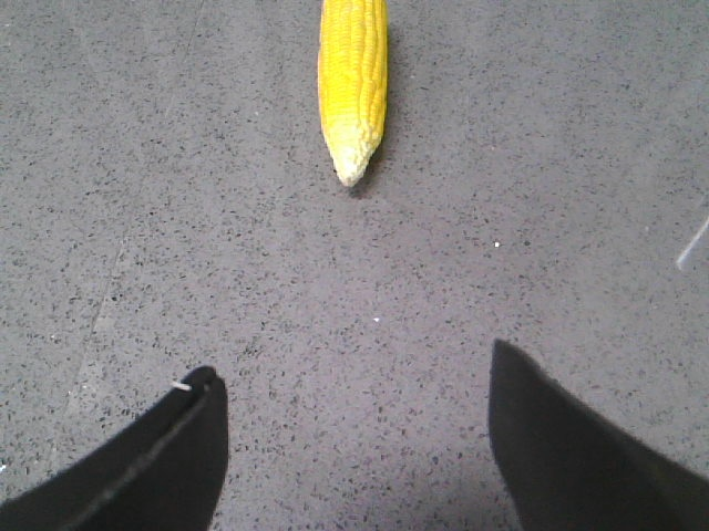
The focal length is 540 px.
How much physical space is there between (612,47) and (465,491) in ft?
1.187

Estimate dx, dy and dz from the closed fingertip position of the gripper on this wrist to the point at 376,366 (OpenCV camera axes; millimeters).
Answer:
(10, 26, 158)

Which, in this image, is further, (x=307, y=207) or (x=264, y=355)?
(x=307, y=207)

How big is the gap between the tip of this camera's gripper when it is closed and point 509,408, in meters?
0.029

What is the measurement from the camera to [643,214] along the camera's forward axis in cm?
33.2

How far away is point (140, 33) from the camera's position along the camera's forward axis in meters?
0.441

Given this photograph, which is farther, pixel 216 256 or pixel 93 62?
pixel 93 62

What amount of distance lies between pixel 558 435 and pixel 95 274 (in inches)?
11.05

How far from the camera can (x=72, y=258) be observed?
313 mm

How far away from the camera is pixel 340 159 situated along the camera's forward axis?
0.324m

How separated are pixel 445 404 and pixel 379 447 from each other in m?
0.038

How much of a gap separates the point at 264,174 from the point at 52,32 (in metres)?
0.240

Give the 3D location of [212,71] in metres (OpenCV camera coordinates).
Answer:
(-0.105, -0.137, 0.413)

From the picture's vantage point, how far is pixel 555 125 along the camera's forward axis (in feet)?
1.240

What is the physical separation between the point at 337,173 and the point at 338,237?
0.039 meters

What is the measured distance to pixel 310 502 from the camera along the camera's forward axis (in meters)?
0.238

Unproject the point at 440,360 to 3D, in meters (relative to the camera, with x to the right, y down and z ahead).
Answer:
(0.045, 0.055, 0.277)

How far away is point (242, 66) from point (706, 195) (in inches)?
12.99

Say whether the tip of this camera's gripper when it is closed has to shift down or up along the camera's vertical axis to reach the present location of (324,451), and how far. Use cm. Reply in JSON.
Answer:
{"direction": "down", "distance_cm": 5.9}

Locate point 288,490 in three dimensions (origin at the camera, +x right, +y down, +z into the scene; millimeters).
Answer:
(-27, 104, 241)

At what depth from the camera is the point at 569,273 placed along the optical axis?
30.7 cm

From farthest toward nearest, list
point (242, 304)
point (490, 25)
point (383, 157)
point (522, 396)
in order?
point (490, 25)
point (383, 157)
point (242, 304)
point (522, 396)

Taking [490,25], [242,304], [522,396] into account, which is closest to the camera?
[522,396]

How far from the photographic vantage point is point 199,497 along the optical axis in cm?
10.2

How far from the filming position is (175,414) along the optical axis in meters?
0.092

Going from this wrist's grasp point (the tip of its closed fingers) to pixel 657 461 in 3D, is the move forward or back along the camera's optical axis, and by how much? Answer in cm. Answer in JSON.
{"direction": "back", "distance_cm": 4.2}

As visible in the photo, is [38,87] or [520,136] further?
[38,87]
